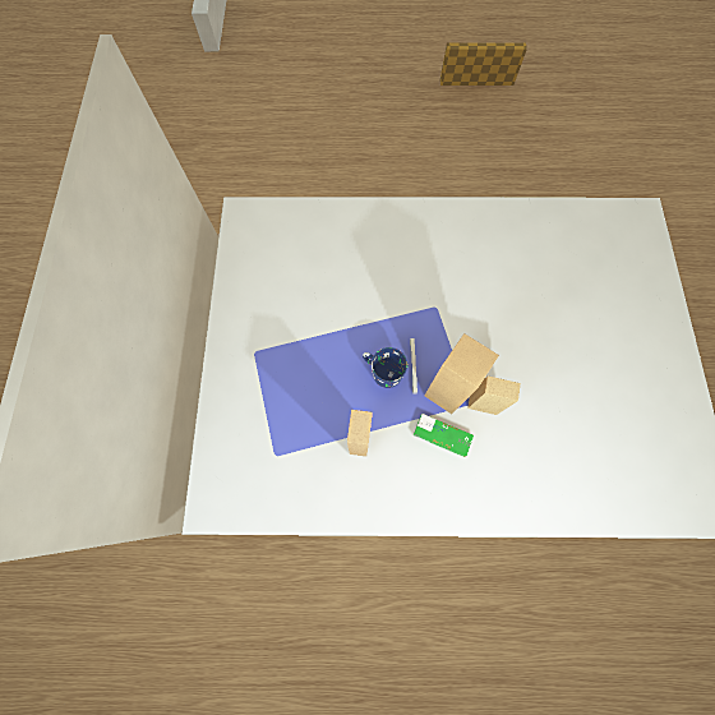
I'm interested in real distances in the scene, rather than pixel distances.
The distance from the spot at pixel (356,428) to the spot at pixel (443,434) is 0.27 m.
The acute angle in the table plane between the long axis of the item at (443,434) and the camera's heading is 65 degrees.
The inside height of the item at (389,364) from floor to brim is 0.07 m.
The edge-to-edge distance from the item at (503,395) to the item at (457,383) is 0.01 m.
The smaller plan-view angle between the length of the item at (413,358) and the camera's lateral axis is 89 degrees.
